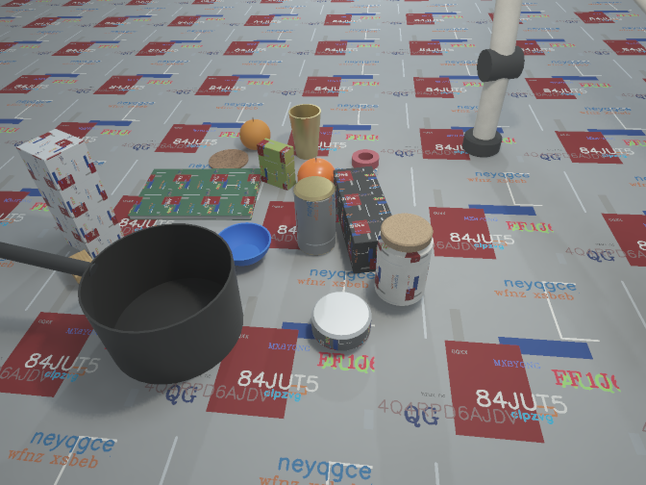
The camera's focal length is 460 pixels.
1. From where the camera stands, is the book @ column 198, row 194 or the jar @ column 403, row 259 closer?
the jar
2. From where the camera stands, is the surface at column 360, row 262 or the surface at column 481, row 395 closer?
the surface at column 481, row 395
3. From where the camera stands, is the surface at column 401, row 217 or the surface at column 249, row 130 closer?
the surface at column 401, row 217
4. From where the camera stands, is the surface at column 158, row 210 or the can @ column 315, row 215 closer?
the can @ column 315, row 215
5. From where the camera stands, is the surface at column 100, row 316 or the surface at column 570, row 95 closer?
the surface at column 100, row 316
6. Find the real distance, not the image one, between the jar @ column 403, row 259 and the book @ column 198, row 194.
approximately 46.8 cm
